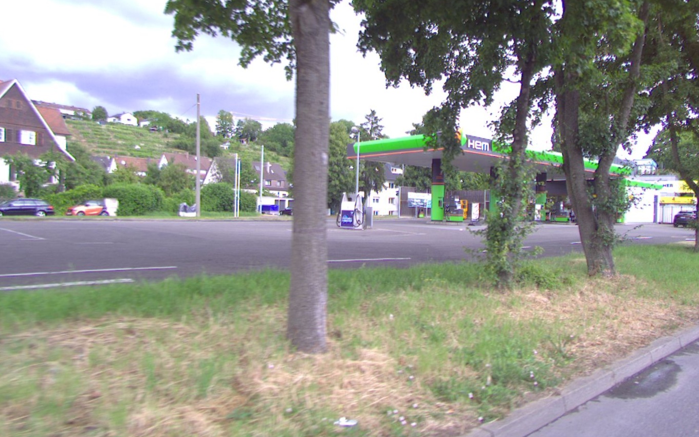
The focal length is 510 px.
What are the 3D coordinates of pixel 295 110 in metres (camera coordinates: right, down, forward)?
(-0.45, -0.86, 4.27)

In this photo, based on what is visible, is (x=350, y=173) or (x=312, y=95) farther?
(x=350, y=173)

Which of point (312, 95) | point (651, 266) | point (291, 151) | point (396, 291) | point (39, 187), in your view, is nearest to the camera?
point (312, 95)

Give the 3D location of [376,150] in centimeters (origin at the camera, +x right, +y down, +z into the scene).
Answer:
(185, -444, 3455)

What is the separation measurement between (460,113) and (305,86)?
468 cm

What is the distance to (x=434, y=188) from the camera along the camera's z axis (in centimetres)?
3619

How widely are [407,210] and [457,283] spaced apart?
5152 cm

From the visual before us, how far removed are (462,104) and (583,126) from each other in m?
3.17

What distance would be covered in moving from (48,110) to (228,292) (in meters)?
54.4

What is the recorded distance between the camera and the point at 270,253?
11.6 m

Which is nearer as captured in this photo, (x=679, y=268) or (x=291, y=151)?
(x=679, y=268)

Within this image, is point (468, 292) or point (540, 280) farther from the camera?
point (540, 280)

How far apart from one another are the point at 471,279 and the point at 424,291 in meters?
1.49

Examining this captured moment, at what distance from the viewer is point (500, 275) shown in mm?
7342

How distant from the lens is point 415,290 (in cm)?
631

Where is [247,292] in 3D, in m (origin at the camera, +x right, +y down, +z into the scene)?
(-1.12, 0.79, 5.73)

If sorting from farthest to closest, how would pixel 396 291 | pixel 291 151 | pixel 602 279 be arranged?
pixel 291 151 → pixel 602 279 → pixel 396 291

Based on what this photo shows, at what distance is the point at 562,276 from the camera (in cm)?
817

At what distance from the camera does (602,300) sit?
7252 mm

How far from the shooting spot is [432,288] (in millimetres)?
6775

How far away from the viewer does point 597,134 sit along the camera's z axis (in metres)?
9.30

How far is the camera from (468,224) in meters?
7.32

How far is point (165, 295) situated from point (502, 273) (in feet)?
15.2
